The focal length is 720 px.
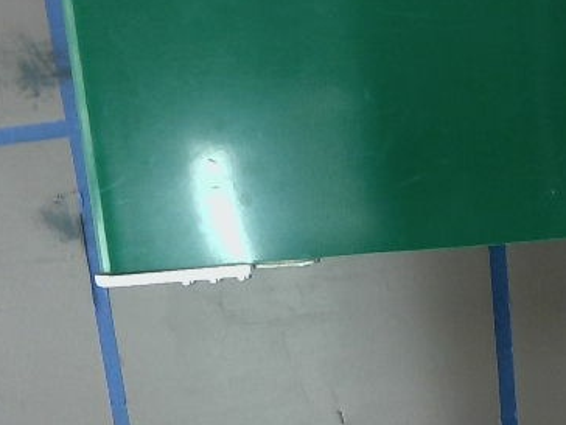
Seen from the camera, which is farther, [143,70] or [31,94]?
[31,94]

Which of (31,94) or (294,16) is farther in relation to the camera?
(31,94)

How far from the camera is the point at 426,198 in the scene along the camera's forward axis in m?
0.348

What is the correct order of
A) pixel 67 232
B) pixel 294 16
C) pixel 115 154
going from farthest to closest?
pixel 67 232 > pixel 115 154 > pixel 294 16

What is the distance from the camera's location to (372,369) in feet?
1.443

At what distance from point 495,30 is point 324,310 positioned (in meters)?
0.195

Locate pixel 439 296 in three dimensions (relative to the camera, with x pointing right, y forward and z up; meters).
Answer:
(0.094, 0.426, -0.051)

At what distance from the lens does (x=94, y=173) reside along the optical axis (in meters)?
0.369

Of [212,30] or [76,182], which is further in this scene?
[76,182]

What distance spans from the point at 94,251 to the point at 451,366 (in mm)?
228

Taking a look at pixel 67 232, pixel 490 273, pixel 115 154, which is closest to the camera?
pixel 115 154

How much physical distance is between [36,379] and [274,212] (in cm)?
21.2

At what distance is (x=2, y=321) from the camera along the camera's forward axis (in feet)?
1.523

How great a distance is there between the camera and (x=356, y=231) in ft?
1.163

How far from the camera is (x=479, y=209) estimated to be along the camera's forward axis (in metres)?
0.345

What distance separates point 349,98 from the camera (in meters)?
0.346

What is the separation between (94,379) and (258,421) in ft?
0.348

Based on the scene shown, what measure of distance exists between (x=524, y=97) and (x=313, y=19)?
0.108 m

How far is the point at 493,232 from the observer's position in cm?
34.6

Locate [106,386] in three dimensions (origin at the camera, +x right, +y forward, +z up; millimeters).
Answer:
(-110, 463, -109)

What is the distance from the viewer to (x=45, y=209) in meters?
0.448

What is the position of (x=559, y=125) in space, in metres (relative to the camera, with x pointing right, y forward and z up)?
(0.132, 0.335, 0.042)

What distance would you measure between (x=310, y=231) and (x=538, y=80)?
0.132 meters
